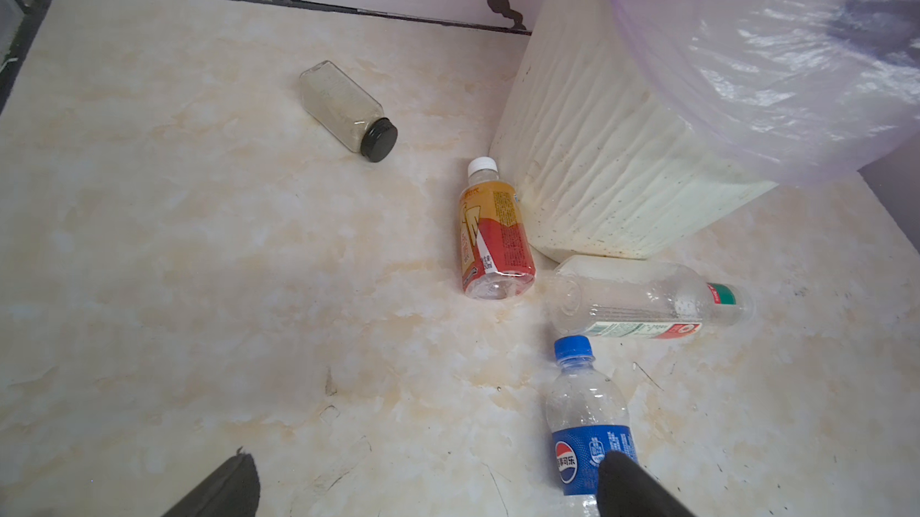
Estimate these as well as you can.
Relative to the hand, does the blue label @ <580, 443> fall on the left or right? My answer: right.
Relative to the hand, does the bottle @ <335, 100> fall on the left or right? My answer: left.
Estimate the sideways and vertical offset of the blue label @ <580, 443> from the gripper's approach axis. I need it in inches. Move the gripper 4.4 in to the right and 5.2 in down.
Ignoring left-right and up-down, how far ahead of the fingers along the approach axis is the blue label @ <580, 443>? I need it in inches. 4.7 in in the pointing direction.
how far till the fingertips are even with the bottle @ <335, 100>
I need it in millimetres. 334 mm.
